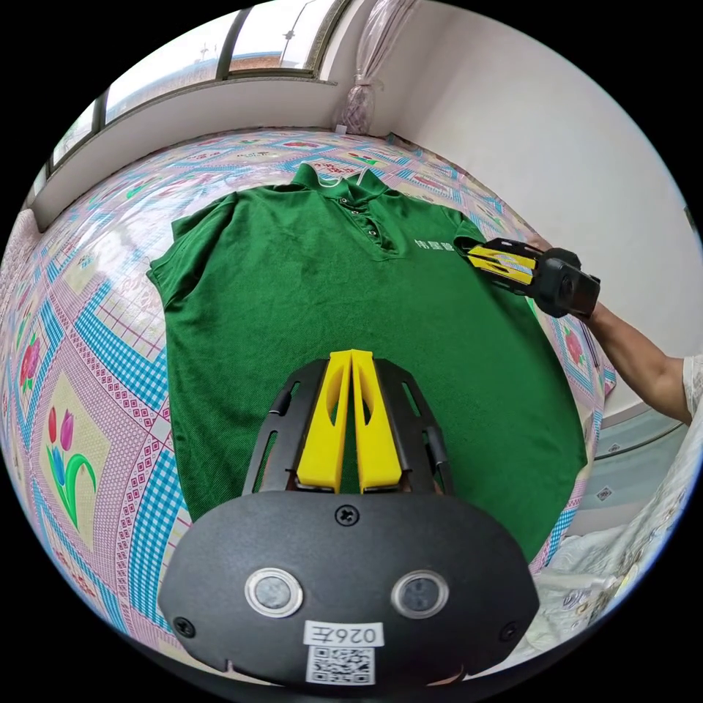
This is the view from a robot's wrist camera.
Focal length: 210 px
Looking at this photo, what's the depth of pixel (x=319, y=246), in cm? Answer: 25.5 centimetres
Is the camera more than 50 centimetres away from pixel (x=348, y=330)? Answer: no
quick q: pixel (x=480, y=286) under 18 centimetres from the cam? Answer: no
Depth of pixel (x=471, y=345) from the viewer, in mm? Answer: 250 millimetres
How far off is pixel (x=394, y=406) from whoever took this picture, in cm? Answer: 8.8 centimetres
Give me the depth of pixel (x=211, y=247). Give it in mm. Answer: 206 millimetres
